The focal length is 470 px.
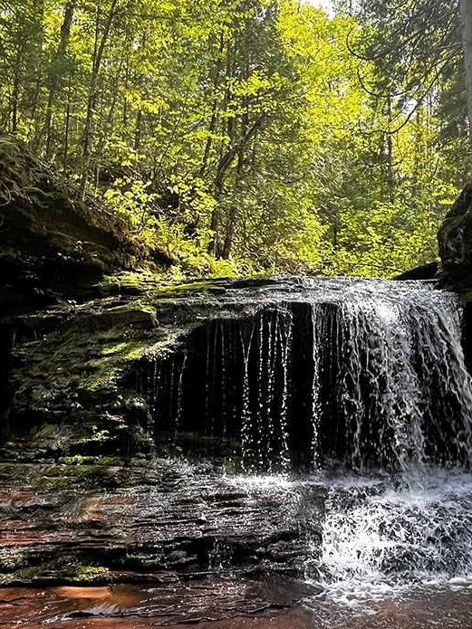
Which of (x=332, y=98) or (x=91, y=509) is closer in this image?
(x=91, y=509)

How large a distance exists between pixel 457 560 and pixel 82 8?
12.7 metres

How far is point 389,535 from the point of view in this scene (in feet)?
17.0

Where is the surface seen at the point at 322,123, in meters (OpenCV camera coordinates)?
(2.49, -5.45, 13.37)

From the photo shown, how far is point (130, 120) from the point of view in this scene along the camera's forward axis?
586 inches

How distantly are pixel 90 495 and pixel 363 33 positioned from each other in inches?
489

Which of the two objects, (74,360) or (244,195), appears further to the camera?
(244,195)

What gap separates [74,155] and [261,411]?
8.36m

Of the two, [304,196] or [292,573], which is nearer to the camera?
[292,573]

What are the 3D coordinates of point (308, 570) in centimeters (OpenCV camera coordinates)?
(73, 258, 466)

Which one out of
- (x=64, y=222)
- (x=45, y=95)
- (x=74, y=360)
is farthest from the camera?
(x=45, y=95)

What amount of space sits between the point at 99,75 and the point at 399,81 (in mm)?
7413

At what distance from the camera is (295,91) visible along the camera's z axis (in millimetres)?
12982

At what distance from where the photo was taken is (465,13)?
31.6 ft

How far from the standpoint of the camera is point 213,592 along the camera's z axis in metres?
4.26

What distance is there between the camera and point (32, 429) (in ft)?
22.8

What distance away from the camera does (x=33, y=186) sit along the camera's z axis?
886 centimetres

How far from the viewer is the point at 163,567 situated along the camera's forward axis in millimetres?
4606

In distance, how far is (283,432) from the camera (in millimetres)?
7861

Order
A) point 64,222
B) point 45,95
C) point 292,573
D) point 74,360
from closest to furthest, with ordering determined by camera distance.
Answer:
point 292,573 → point 74,360 → point 64,222 → point 45,95

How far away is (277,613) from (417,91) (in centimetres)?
1254

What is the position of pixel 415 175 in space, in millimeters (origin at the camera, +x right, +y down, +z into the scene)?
(7131, -5533, 18383)

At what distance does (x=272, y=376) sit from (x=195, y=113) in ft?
25.8
